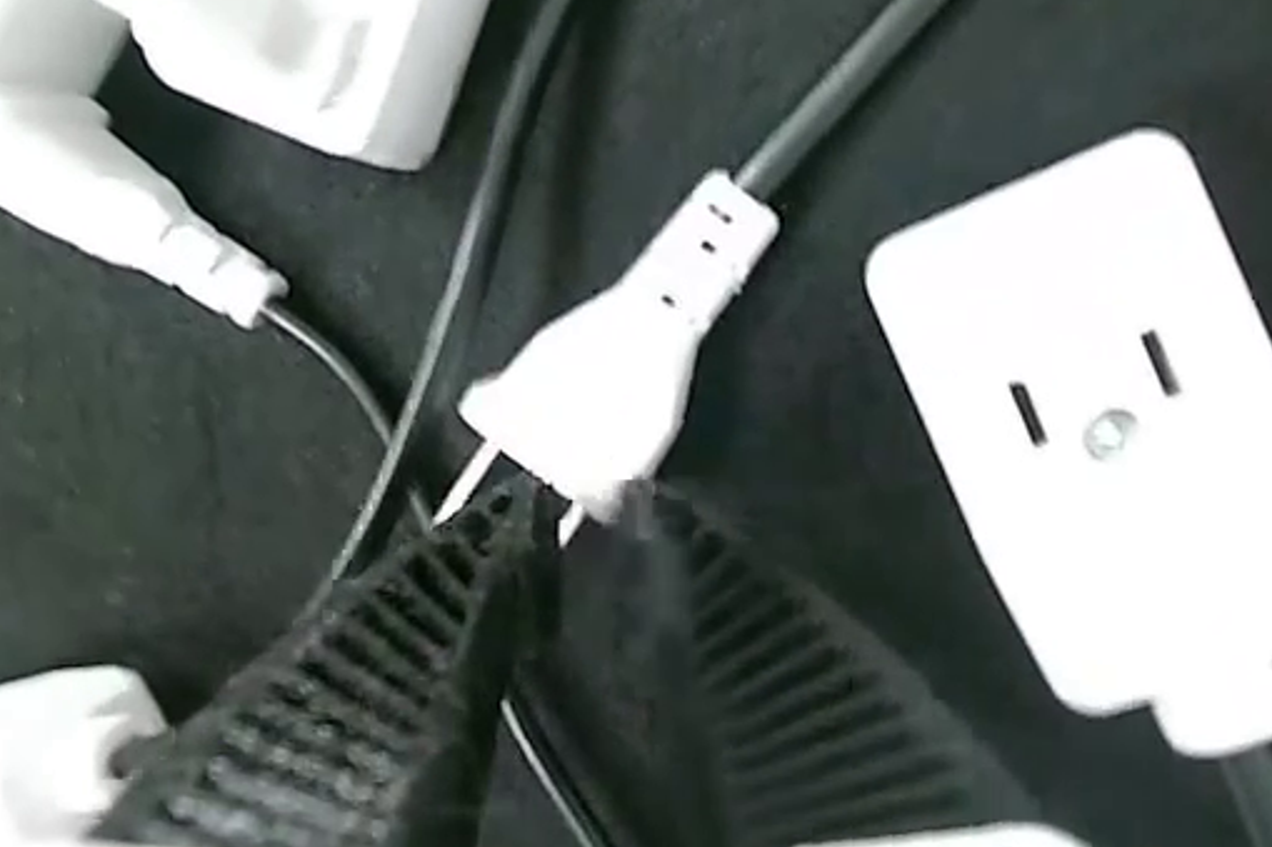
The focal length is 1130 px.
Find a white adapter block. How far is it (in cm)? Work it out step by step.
Location: (1070, 318)
Edge pixels: (1013, 186), (1253, 744)
Size in pixels = √((1253 - 1013)² + (744 - 186)²) = 607 px
Actual size ≈ 5.6 cm
Depth = focal length · actual size / size in pixels = 1130 · 5.6 / 607 = 10.4 cm
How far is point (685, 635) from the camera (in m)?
0.104
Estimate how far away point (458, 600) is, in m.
0.107
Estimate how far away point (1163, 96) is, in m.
0.115
